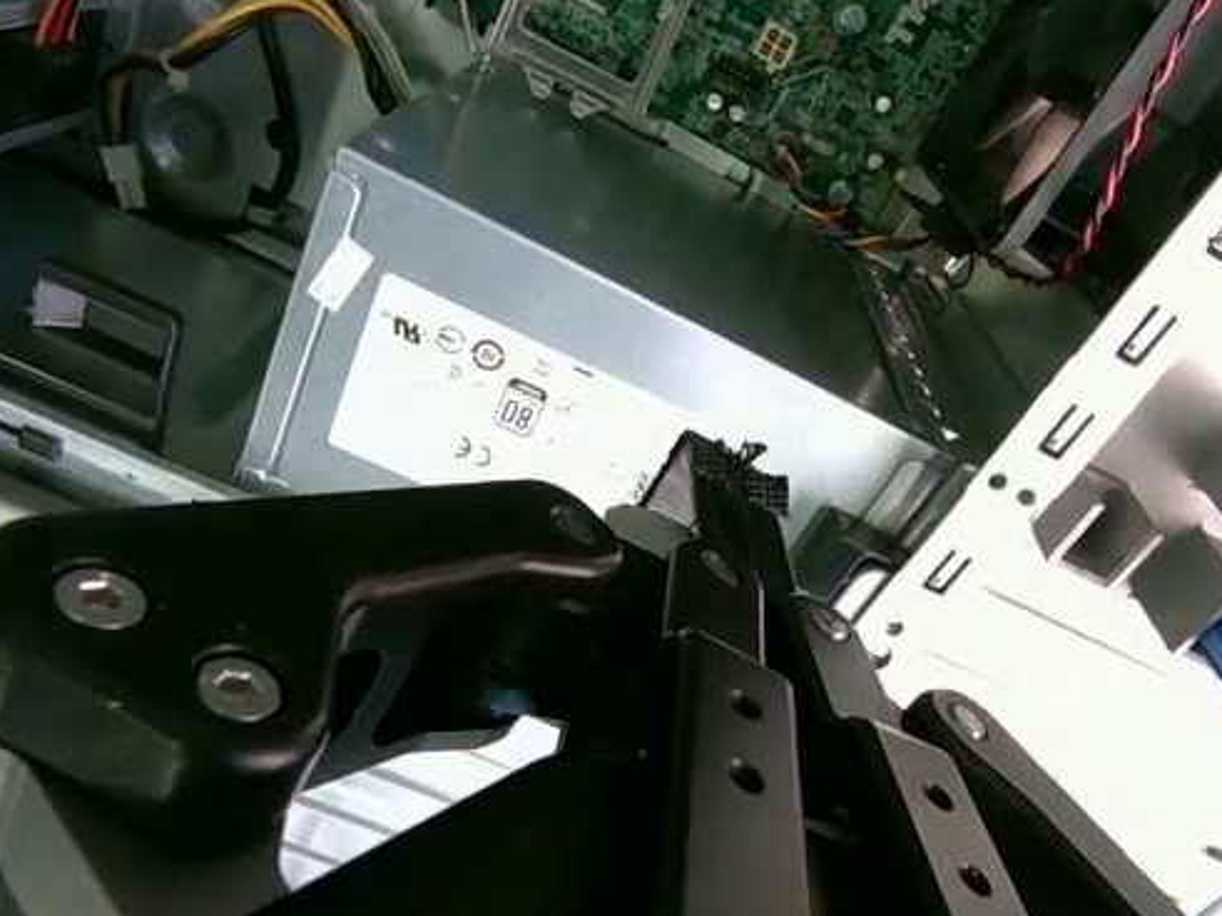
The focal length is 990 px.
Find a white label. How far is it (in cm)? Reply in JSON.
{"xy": [347, 260], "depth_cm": 19.3}
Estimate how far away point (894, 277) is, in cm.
31.8
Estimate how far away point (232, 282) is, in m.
0.327
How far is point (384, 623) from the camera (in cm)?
9.2
